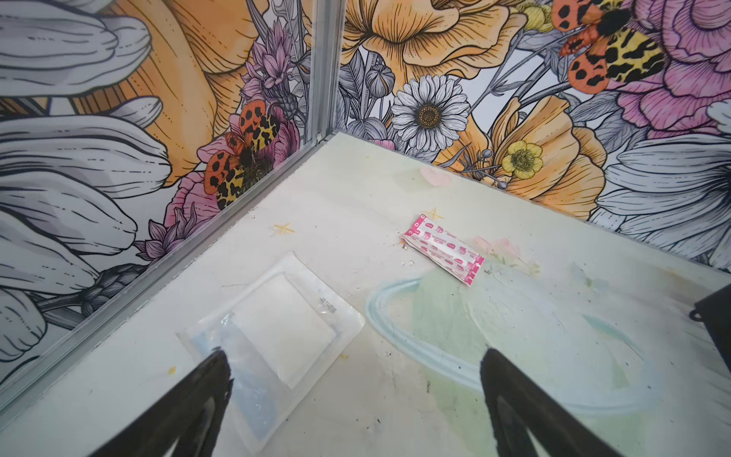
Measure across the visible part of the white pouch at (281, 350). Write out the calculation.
Actual size ≈ 9.4 cm
Edge pixels: (239, 294), (310, 389)
Apparent size = √((310 - 239)² + (389 - 294)²) = 119 px
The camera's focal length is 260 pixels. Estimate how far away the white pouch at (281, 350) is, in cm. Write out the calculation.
Depth = focal length × actual size / apparent size = 260 × 9.4 / 119 = 20.5 cm
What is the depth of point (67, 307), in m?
0.218
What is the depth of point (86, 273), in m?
0.222
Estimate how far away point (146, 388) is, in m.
0.170
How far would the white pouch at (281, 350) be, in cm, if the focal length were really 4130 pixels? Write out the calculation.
Depth = focal length × actual size / apparent size = 4130 × 9.4 / 119 = 326.2 cm
